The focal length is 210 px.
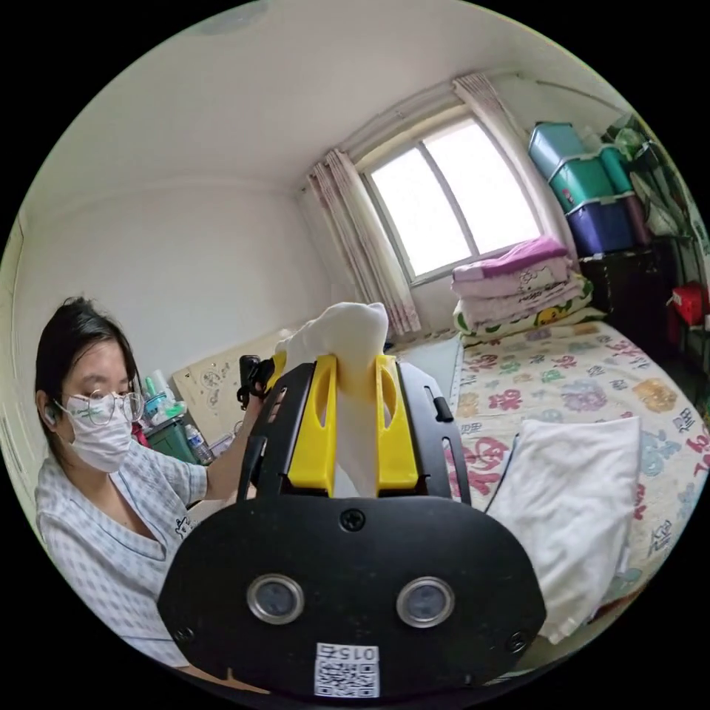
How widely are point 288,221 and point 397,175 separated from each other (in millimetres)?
2114

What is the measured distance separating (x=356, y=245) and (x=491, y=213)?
6.926ft

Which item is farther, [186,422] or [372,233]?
[372,233]

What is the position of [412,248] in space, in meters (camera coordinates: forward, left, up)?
(3.020, -0.973, 1.803)

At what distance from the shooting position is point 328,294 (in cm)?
371.6

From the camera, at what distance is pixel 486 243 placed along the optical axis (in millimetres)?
2345

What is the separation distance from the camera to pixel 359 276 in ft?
10.728

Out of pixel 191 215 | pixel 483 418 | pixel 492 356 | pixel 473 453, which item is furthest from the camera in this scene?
pixel 191 215

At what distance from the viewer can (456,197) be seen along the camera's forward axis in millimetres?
2288

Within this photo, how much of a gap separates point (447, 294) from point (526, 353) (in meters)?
1.683

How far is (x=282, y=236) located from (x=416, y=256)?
7.620ft

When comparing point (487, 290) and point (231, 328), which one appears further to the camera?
point (231, 328)

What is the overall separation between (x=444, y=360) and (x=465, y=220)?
7.255ft

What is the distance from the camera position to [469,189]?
2121mm

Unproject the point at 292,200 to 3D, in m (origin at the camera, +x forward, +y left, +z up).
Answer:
(3.412, 1.210, 3.236)

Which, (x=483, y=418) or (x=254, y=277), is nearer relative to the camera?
(x=483, y=418)

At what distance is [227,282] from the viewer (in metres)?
2.460

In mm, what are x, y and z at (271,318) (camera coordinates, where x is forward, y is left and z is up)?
(2875, 1181, 616)

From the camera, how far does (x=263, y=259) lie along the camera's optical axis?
9.485ft

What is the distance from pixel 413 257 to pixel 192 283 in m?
3.268

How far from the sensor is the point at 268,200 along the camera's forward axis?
119.23 inches

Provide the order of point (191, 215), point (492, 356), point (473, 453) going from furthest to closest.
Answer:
point (191, 215), point (492, 356), point (473, 453)

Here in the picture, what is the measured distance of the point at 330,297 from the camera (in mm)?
3745
